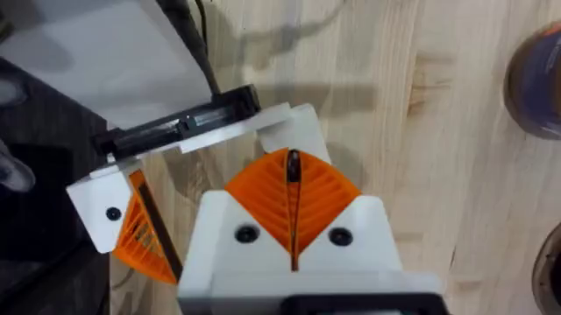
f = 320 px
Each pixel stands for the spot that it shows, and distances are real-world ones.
Q: Any idea how far the point at [506, 38] is from the point at [529, 192]?
A: The distance is about 19.5 centimetres.
Q: The point at [47, 51] is how far from the point at [191, 216]?
A: My estimate is 31.3 centimetres.
Q: Find the real distance, not the image one, between the point at [263, 192] and the point at [209, 276].
A: Roughly 6.0 centimetres.
Q: is the camera less than 90 centimetres away from the point at [191, 216]
Write 1 for yes and 0 for no.
A: 1
Q: Is distance camera to the point at [47, 51] smaller than 20 centimetres? Write 1 for yes and 0 for no.
A: 1
Q: For this image, determine the depth of the point at [506, 38].
A: Roughly 37.2 centimetres from the viewpoint.
